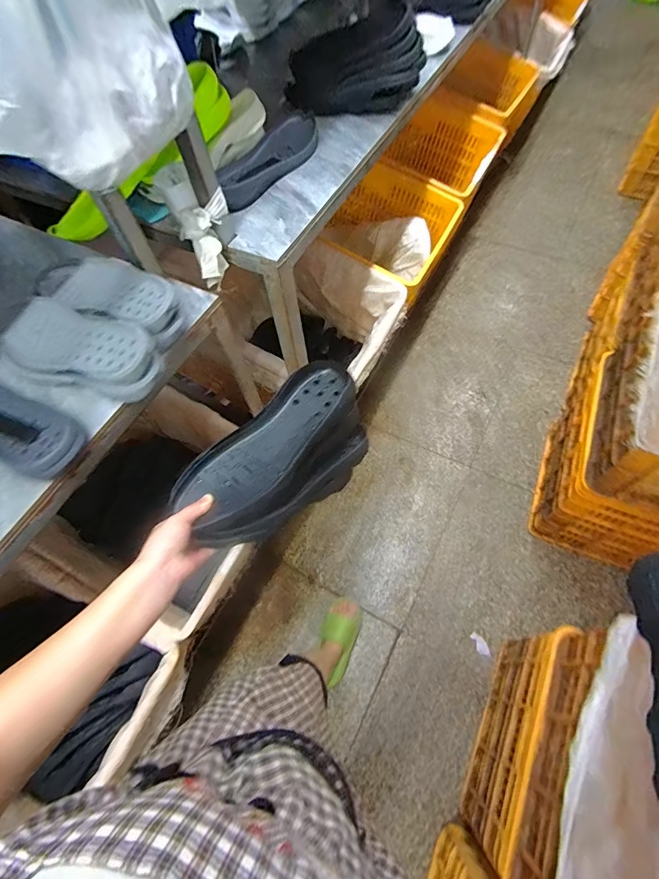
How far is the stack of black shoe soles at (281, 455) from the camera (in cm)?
59.0
